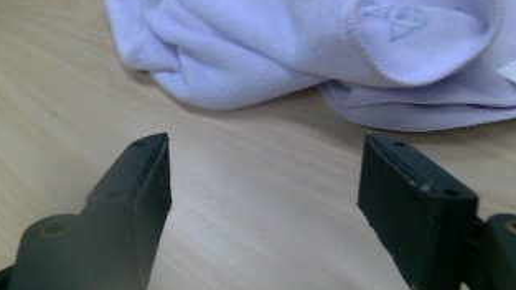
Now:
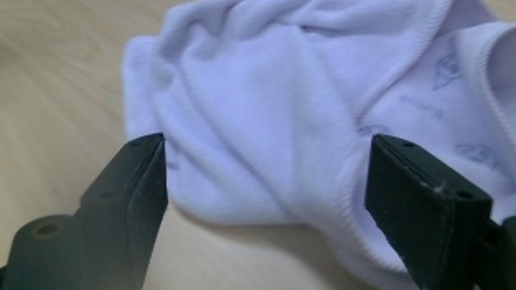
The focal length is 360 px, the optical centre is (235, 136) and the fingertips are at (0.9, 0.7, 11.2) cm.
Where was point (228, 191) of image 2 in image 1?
[233, 75]
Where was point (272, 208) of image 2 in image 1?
[280, 72]
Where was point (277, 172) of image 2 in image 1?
[280, 42]
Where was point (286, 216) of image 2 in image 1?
[294, 75]
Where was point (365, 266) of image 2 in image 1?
[363, 106]
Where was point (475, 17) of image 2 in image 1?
out of view
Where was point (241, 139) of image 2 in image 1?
[239, 26]
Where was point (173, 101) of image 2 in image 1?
[166, 15]
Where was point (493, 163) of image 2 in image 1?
[466, 12]
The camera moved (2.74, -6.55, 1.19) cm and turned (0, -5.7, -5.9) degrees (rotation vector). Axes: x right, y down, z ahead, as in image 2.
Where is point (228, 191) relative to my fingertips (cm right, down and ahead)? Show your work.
In image 1: (233, 75)
Lens distortion: small
With the camera's turn undone = (233, 75) rotated by (0, 5.7, 5.9) degrees = (275, 77)
Disparity in y = 77 − 191 = -114 px
Pixels from centre = 77 − 136 = -59 px
Depth = (focal length × move down − pixels from centre × move ahead) / disparity = (360 × (-6.55) − (-59) × 1.19) / (-114) = (-2358 − (-70.21)) / (-114) = -2287.79 / (-114) = 20.1 cm
Right of the camera = (x − centre x) × depth / focal length = (228 − 235) × 20.1 / 360 = -0.4 cm
Down from the camera = (y − centre y) × depth / focal length = (191 − 136) × 20.1 / 360 = 3.1 cm
From the fingertips = (right, down, depth) − fingertips = (-0.4, 3.1, 20.1) − (0.9, 0.7, 11.2) = (-1.3, 2.4, 8.9) cm
Is that point where the fingertips would close? no
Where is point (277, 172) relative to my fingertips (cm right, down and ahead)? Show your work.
In image 1: (280, 42)
Lens distortion: small
With the camera's turn undone = (280, 42) rotated by (0, 5.7, 5.9) degrees = (327, 47)
Disparity in y = 47 − 172 = -125 px
Pixels from centre = 47 − 136 = -89 px
Depth = (focal length × move down − pixels from centre × move ahead) / disparity = (360 × (-6.55) − (-89) × 1.19) / (-125) = (-2358 − (-105.91)) / (-125) = -2252.09 / (-125) = 18.0 cm
Right of the camera = (x − centre x) × depth / focal length = (277 − 235) × 18.0 / 360 = 2.1 cm
Down from the camera = (y − centre y) × depth / focal length = (172 − 136) × 18.0 / 360 = 1.8 cm
From the fingertips = (right, down, depth) − fingertips = (2.1, 1.8, 18.0) − (0.9, 0.7, 11.2) = (1.2, 1.1, 6.8) cm
Is that point where the fingertips would close? no
